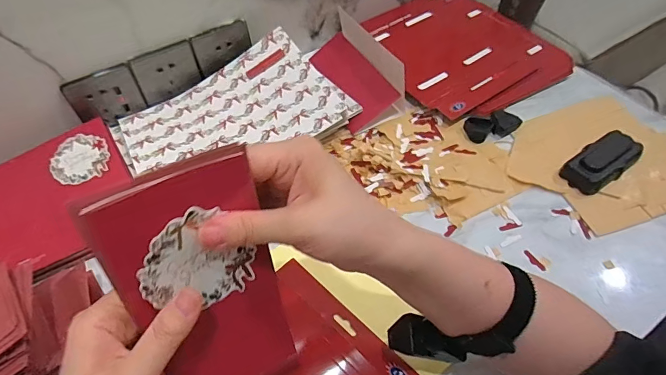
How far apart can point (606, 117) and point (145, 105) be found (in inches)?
25.08

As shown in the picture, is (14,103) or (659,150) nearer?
(14,103)

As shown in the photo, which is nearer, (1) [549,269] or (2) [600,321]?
(2) [600,321]

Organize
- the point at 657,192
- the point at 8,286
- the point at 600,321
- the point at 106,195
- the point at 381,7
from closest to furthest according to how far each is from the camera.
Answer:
the point at 106,195 < the point at 600,321 < the point at 8,286 < the point at 657,192 < the point at 381,7

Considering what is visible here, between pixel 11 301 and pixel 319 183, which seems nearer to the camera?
pixel 319 183

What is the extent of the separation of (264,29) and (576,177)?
0.47m

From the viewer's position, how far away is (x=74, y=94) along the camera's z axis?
1.711ft

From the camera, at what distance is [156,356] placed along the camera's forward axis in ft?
0.73

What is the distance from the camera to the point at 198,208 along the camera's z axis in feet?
0.77

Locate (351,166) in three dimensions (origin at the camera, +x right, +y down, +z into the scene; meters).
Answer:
(0.024, -0.027, 0.538)

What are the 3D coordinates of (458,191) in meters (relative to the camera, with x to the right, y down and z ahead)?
(0.155, 0.005, 0.508)

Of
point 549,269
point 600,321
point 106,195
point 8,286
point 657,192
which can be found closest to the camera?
point 106,195

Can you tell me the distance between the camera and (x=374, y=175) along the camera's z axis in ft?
1.73

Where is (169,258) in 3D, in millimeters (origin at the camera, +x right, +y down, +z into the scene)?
(-94, 41, 232)

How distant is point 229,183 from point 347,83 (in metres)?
0.41

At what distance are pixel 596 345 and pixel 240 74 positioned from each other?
0.51 meters

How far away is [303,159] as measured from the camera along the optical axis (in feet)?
0.81

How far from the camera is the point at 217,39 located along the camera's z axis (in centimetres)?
58.7

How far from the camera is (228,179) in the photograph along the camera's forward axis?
0.24 metres

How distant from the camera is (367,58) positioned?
612 millimetres

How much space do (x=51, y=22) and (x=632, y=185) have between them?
711 mm

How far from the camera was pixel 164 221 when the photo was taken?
22.2 cm

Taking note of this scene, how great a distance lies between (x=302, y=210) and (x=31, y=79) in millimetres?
441
